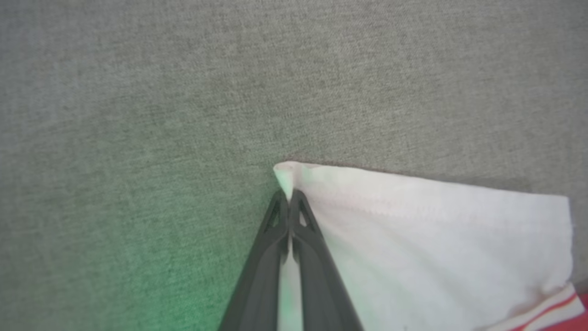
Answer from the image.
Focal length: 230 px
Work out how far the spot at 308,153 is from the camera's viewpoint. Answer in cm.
8.4 cm
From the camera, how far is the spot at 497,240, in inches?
4.1 in
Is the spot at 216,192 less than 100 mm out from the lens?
Yes
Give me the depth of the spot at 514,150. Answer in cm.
10.2 cm
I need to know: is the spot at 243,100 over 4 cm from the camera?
Yes
